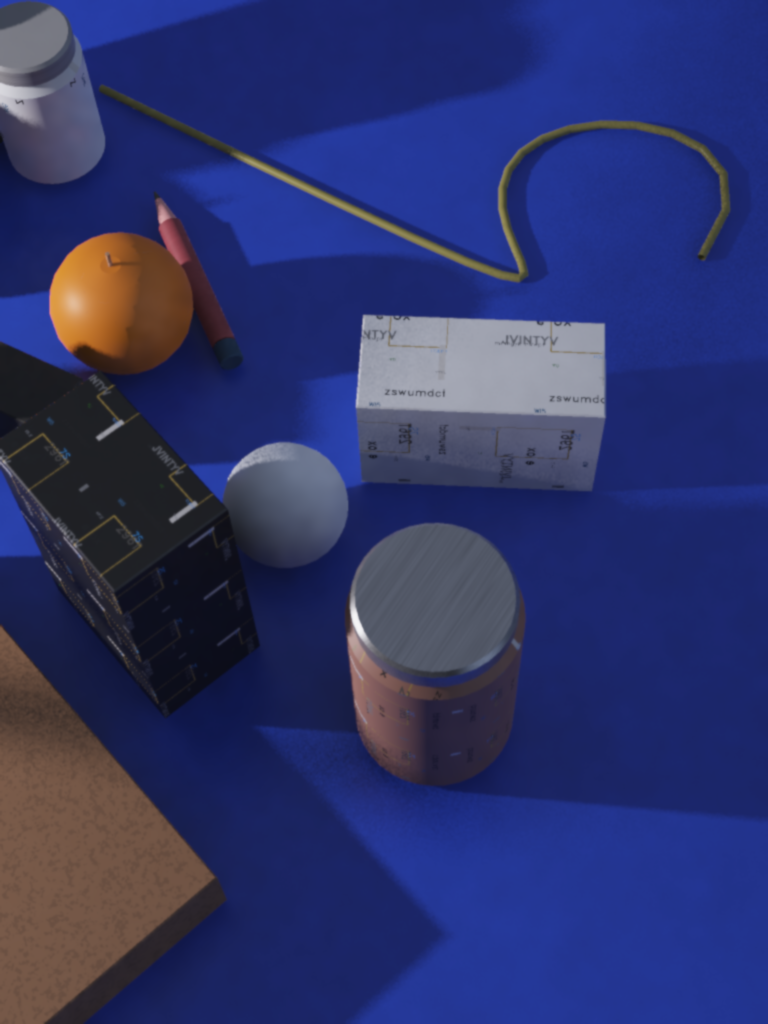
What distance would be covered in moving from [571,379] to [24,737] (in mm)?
330

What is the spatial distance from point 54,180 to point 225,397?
0.622 feet

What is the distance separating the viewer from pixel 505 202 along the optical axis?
38.90 inches

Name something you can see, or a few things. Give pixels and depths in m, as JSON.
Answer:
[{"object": "box", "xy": [480, 402], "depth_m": 0.833}]

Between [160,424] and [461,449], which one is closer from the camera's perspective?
[461,449]

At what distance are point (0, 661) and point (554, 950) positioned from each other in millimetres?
309

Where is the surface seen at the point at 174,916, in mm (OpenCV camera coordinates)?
(-98, 189, 756)

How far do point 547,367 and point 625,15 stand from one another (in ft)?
1.122

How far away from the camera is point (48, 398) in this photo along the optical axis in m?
0.881

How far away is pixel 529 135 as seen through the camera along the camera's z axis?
101.8cm

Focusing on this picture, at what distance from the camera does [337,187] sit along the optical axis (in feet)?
3.289

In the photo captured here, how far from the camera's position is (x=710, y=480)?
2.953 feet

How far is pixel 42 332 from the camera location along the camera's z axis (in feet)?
3.141

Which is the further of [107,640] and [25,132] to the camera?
[25,132]

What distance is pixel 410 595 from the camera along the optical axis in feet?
2.338

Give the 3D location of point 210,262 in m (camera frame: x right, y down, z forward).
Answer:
(-0.105, -0.151, 0.978)

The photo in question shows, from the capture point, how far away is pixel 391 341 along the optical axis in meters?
0.852

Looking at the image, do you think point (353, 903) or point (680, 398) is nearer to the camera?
point (353, 903)
